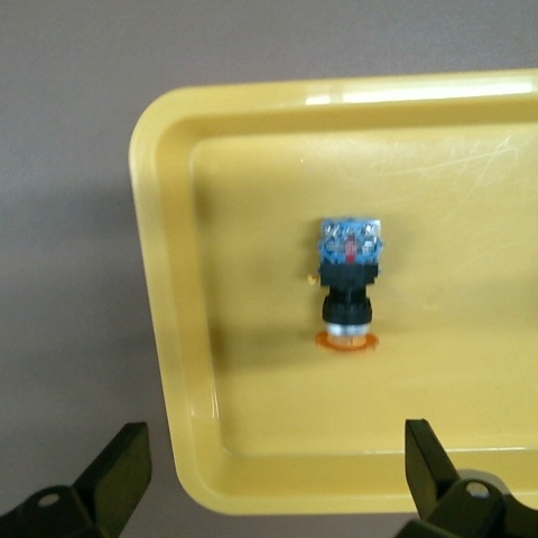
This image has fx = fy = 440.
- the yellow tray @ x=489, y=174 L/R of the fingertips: right
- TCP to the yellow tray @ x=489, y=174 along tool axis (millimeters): 99
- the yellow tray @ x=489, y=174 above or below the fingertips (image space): above
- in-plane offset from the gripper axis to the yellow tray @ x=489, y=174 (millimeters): 118 right; 105 up
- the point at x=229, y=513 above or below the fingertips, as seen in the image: below
